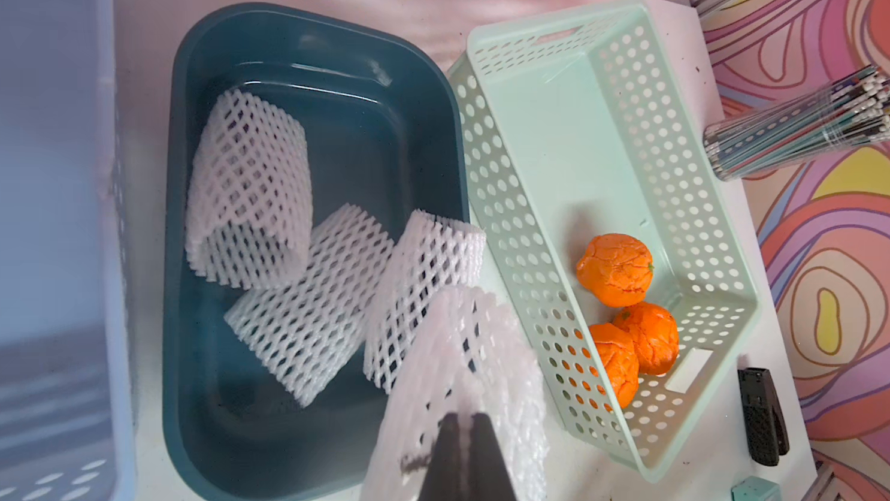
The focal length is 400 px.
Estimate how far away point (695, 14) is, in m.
0.650
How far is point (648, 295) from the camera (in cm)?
45.6
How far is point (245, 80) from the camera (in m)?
0.261
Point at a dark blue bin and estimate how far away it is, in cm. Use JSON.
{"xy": [259, 452], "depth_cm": 22.2}
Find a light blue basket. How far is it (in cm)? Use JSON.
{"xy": [7, 365], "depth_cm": 19.0}
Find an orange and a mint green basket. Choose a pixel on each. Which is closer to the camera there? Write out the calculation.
Orange: at (614, 268), depth ~ 35.9 cm
Mint green basket: at (586, 160), depth ~ 44.2 cm
Depths: 35.9 < 44.2
Closer to the camera: orange
